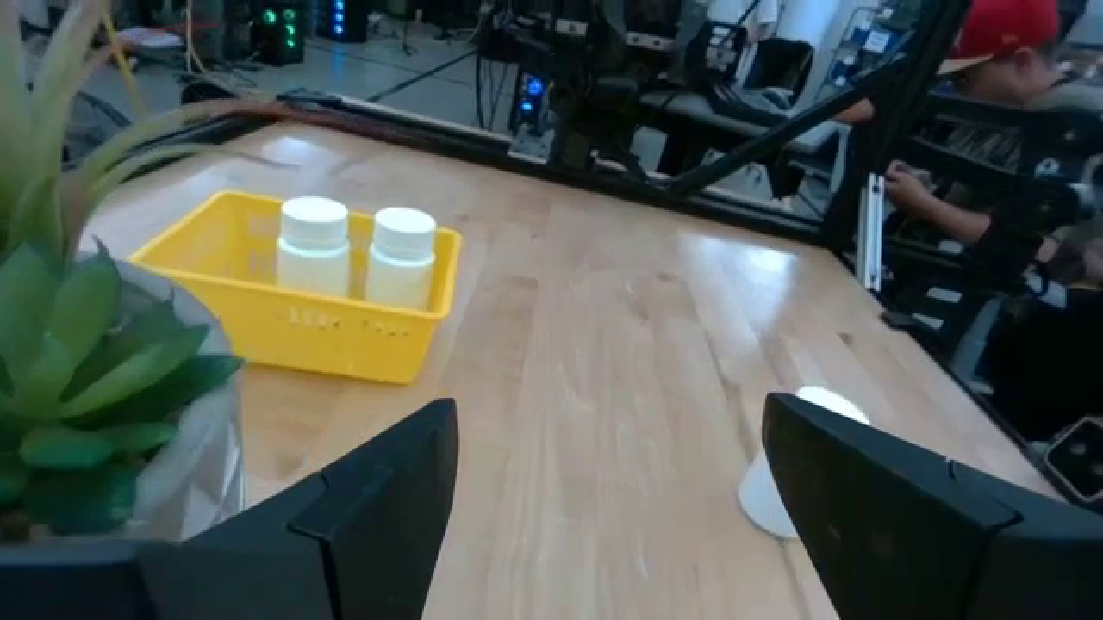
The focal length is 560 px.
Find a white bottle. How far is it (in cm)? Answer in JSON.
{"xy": [404, 238], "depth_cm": 32.1}
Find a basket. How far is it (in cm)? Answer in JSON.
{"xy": [297, 329], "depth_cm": 27.9}
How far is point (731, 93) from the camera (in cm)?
117.3
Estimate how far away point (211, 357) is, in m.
0.12
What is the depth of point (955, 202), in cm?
73.1
